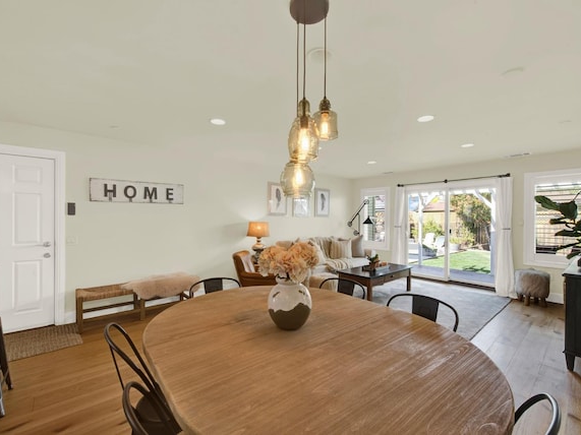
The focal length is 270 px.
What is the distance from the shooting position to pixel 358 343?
4.24 ft

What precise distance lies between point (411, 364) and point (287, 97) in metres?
2.23

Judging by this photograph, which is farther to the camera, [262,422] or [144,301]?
[144,301]

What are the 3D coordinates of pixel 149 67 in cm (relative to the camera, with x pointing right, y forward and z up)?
(-104, 203, 110)

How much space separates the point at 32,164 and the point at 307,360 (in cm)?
405

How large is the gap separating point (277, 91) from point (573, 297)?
126 inches

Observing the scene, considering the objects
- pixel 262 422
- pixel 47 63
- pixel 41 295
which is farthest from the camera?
pixel 41 295

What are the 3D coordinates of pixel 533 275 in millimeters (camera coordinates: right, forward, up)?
(3800, 4212, -914)

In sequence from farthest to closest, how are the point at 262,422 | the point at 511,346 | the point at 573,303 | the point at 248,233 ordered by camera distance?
the point at 248,233 → the point at 511,346 → the point at 573,303 → the point at 262,422

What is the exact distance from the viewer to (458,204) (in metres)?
5.67

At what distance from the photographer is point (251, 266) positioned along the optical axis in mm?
4265

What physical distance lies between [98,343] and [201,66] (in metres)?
3.03

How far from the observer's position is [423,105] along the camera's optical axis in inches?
102

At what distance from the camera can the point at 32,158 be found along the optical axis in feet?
10.9

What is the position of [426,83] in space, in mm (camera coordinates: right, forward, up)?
(1098, 2184, 1076)

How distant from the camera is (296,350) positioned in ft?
4.01

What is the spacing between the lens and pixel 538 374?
2361mm

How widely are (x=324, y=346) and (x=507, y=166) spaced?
5.42m

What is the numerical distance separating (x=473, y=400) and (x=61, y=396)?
273cm

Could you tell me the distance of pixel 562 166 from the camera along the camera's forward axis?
4339 mm

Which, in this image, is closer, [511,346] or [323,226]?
[511,346]

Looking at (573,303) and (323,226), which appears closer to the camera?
(573,303)

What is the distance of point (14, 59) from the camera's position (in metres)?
1.94
